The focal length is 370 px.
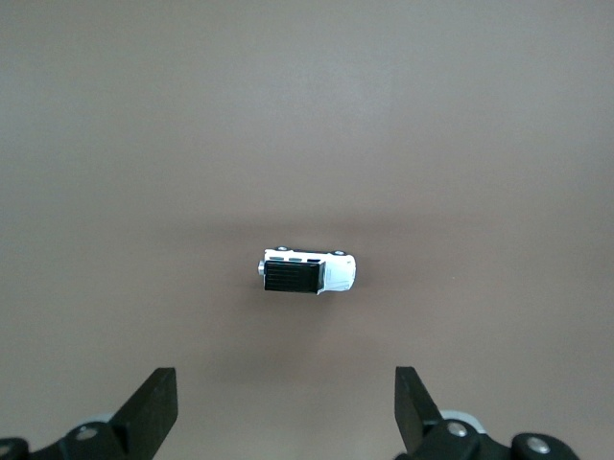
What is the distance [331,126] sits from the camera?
49.2cm

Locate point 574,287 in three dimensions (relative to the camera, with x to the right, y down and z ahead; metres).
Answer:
(0.384, 0.077, 0.535)

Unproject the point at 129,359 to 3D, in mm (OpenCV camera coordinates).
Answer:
(-280, 195, 571)

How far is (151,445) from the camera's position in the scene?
12.6cm

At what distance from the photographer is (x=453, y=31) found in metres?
0.464

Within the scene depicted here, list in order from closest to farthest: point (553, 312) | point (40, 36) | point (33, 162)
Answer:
1. point (40, 36)
2. point (33, 162)
3. point (553, 312)

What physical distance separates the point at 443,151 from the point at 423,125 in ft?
0.149

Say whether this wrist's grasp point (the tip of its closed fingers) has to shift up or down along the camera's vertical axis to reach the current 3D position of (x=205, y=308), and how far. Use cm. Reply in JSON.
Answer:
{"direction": "down", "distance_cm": 4.8}

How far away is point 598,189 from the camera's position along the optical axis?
19.87 inches

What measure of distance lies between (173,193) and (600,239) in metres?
0.603

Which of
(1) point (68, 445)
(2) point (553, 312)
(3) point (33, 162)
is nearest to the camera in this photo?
(1) point (68, 445)

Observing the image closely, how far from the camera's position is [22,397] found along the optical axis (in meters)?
0.589

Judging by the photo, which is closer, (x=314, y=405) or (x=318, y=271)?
(x=318, y=271)

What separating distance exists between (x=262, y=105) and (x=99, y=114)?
219 mm

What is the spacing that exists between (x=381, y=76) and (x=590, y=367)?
1.757ft

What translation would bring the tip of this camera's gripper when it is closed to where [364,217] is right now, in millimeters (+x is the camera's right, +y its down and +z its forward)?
(86, -86, 354)

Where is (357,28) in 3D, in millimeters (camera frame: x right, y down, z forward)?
(60, -260, 465)

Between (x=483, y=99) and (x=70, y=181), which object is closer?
(x=483, y=99)

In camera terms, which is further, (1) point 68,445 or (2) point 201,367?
(2) point 201,367

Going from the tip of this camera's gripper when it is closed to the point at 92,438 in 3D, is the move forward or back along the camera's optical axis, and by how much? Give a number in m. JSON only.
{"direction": "back", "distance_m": 0.062}

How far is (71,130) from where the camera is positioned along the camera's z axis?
498mm

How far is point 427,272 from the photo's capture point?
534mm

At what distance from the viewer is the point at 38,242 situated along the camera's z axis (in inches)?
20.99

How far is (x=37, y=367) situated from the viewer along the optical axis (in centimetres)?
57.7

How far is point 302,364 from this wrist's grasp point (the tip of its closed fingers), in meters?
0.428

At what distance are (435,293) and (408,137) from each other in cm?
22.7

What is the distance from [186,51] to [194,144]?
0.117 meters
